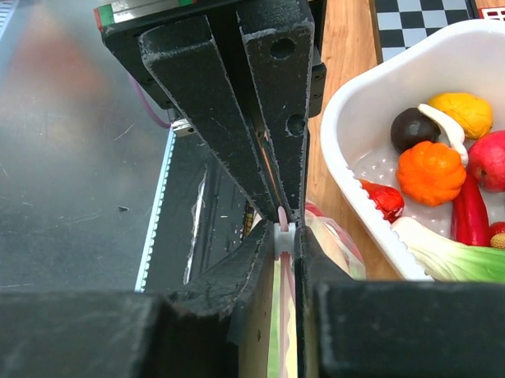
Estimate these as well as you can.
Input: how far away is the orange toy pumpkin at <432, 173> from the camera in this shot
[centimetres] Roughly is fine. Just the number.
Output: 41
Input: teleop here, will the orange toy pumpkin at <432, 173> fit between the pads at 4 cm open? (Y/N)
Output: N
